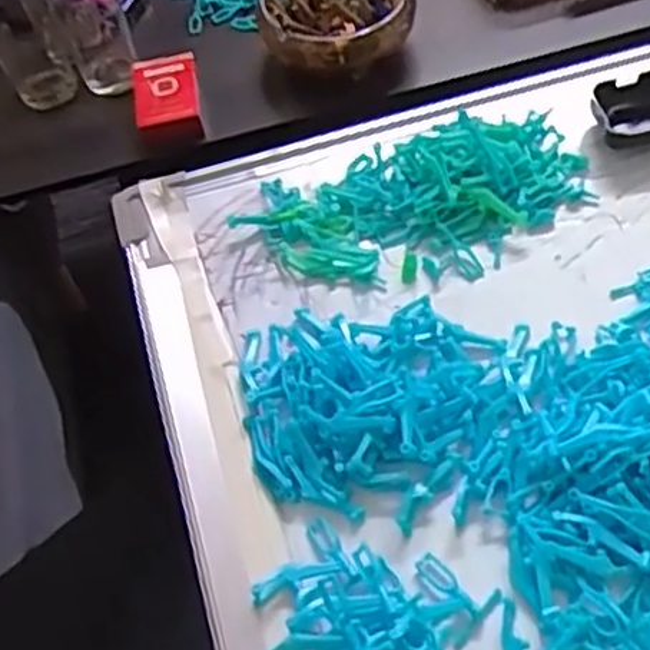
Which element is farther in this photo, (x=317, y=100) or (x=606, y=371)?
(x=317, y=100)

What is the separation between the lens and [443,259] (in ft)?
1.836

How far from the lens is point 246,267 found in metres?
0.573

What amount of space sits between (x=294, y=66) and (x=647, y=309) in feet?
1.396

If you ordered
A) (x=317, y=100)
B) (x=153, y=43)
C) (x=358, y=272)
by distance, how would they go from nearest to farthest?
1. (x=358, y=272)
2. (x=317, y=100)
3. (x=153, y=43)

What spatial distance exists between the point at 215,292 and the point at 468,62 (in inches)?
15.28

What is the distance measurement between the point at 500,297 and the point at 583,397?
0.084 metres

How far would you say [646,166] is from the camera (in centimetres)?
58.2

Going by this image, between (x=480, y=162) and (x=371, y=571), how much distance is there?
264 millimetres

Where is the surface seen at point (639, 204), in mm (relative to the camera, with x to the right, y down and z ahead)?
(200, -77, 569)

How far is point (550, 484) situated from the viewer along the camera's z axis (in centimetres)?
46.0

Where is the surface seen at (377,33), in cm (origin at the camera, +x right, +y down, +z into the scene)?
(4.6, -25.4, 78.2)

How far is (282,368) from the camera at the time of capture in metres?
0.520

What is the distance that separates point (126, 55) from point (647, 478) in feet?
2.243

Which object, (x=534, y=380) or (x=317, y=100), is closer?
(x=534, y=380)

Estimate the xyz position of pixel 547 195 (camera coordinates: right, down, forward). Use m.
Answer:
(0.142, -0.083, 0.572)

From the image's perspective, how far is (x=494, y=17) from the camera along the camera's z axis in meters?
0.854

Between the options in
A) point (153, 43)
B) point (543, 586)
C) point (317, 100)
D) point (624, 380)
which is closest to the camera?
point (543, 586)

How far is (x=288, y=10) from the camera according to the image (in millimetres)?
833

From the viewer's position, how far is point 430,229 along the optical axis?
1.866 feet

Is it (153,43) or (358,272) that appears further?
(153,43)

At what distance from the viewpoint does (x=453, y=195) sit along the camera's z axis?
22.17 inches
